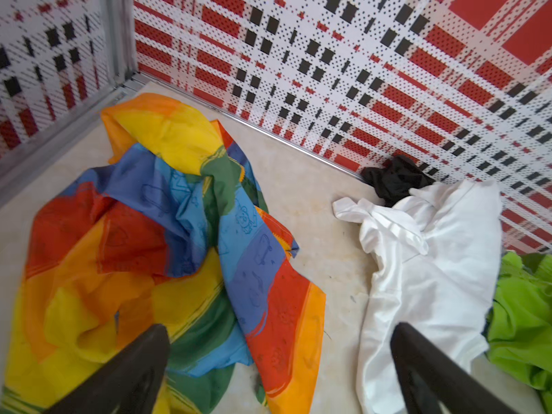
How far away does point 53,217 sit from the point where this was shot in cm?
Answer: Around 20.0 centimeters.
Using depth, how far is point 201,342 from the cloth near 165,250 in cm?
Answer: Around 8.5 centimeters.
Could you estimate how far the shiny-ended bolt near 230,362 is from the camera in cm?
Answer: Not in the image.
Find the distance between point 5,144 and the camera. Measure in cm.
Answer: Around 32.3 centimeters.
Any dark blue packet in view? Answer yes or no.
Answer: No.
